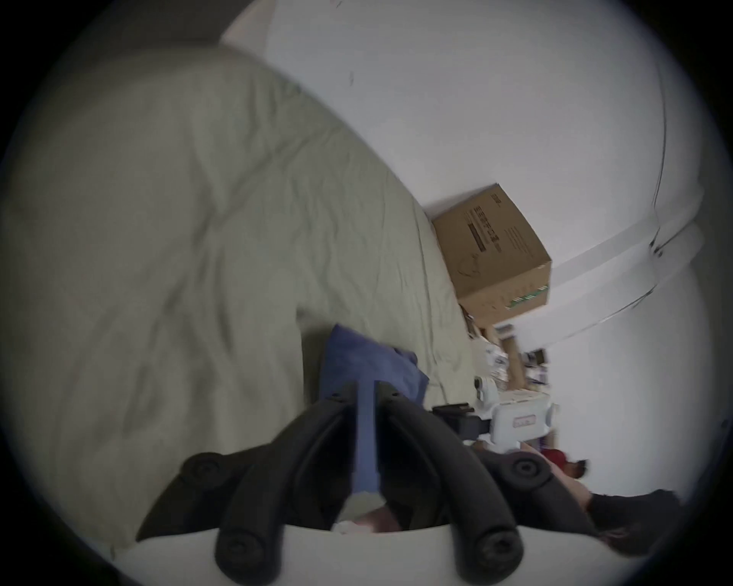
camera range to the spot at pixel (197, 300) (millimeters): 146
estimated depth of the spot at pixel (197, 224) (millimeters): 164
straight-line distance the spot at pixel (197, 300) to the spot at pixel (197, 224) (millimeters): 79
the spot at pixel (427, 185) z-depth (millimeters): 1088
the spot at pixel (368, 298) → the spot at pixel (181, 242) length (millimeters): 273
